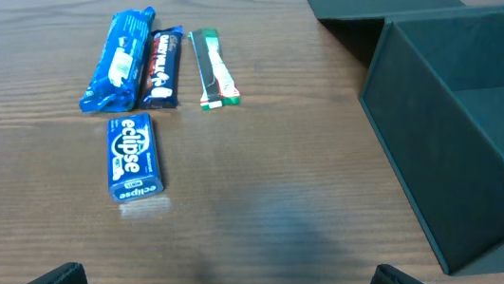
What gripper opening do I need for the blue Eclipse pack located at column 135, row 179? In centimeters, please.
Answer: 3.7
Range to the blue Eclipse pack located at column 135, row 179? In centimeters, please.
Answer: 23.4
